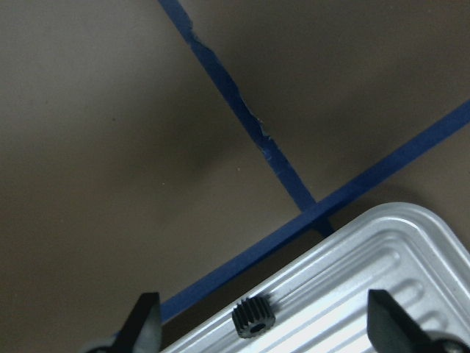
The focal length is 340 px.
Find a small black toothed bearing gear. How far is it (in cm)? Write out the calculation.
Pixel: (253, 318)
Endpoints: (234, 323), (271, 310)
Span in the image = sqrt((271 - 234)**2 + (323 - 310)**2) = 39 px
Real span ~ 2.1 cm
Depth = focal length * real span / span in the image = 340 * 2.1 / 39 = 18.3 cm
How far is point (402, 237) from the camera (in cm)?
18.3
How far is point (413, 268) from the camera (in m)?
0.18
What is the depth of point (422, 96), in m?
0.18
